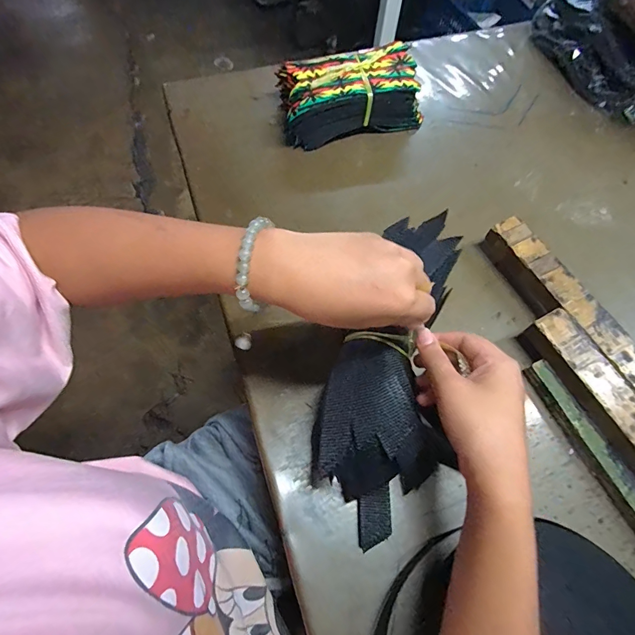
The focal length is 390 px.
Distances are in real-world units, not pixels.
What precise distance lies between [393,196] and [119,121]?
166.3 centimetres

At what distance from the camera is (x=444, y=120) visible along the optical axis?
0.576 meters

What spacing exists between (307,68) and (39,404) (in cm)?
50.0

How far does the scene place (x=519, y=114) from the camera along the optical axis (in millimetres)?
594

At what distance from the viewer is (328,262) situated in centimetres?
24.4

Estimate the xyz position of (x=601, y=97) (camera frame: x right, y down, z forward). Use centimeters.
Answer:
(43.5, -33.6, 59.2)

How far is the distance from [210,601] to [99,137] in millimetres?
1920

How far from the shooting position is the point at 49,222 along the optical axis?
266 mm

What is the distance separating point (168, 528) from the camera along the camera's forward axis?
0.247 metres

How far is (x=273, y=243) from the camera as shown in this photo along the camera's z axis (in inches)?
9.58

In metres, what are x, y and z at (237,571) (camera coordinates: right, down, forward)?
(-0.074, 0.235, 0.358)

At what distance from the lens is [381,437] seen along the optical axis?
0.352 meters

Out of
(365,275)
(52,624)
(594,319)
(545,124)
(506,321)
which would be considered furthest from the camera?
(545,124)

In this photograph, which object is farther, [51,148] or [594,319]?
[51,148]

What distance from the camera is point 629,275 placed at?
0.467 m

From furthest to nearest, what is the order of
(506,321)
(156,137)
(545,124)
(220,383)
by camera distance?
(156,137)
(220,383)
(545,124)
(506,321)

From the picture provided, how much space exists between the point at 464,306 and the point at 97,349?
121.8 cm

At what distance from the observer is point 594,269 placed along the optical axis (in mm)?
466

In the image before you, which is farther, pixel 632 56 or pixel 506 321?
pixel 632 56

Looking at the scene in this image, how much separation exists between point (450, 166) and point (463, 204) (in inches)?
2.85

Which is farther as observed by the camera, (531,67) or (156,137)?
(156,137)

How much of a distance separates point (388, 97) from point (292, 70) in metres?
0.133

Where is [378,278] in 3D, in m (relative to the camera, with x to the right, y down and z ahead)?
(0.038, -0.024, 0.243)
